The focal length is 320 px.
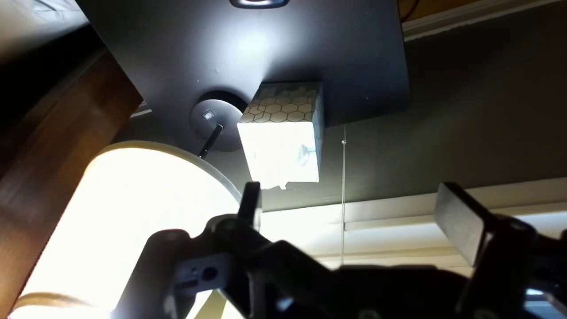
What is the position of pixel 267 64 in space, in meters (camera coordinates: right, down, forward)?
(-0.029, -0.161, 0.541)

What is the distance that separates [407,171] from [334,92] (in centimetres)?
23.9

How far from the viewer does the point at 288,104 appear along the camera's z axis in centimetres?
48.8

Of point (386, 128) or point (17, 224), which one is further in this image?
point (386, 128)

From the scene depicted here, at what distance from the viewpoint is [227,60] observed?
547mm

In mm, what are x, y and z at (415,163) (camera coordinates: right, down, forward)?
(266, 5, 664)

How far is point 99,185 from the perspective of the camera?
35.9cm

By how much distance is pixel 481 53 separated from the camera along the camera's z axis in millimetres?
841

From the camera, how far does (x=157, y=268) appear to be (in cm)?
9.2

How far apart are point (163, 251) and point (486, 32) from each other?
106.8 cm

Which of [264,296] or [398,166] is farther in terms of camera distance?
[398,166]

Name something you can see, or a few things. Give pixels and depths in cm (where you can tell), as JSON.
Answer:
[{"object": "thin blind cord", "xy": [343, 177]}, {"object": "wooden headboard", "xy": [75, 132], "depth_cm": 54.0}, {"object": "lamp shade", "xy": [145, 200], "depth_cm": 35.0}, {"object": "hexagon-patterned tissue box", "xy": [284, 106], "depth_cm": 48.5}]

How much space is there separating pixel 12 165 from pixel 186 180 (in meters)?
0.283

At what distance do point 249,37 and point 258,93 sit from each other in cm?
8.8

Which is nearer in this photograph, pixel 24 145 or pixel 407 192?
pixel 24 145

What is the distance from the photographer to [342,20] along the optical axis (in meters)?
0.478

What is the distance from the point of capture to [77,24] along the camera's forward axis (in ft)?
2.240

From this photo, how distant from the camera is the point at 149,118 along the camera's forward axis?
0.783 metres
